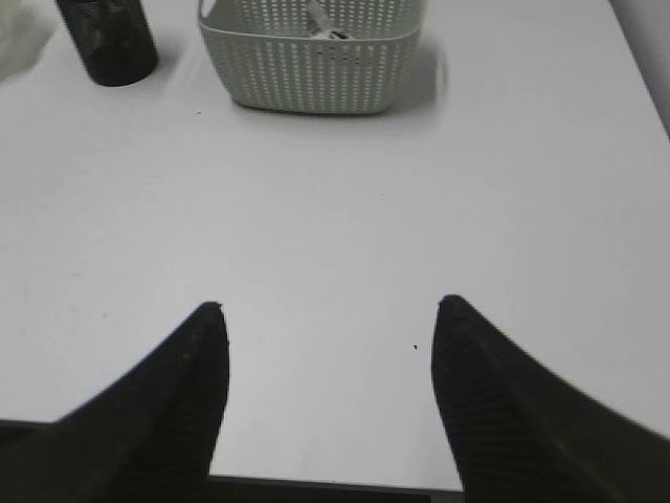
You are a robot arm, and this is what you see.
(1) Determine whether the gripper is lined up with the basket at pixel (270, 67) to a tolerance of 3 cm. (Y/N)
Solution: N
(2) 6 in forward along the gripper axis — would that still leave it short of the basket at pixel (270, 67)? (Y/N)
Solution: Y
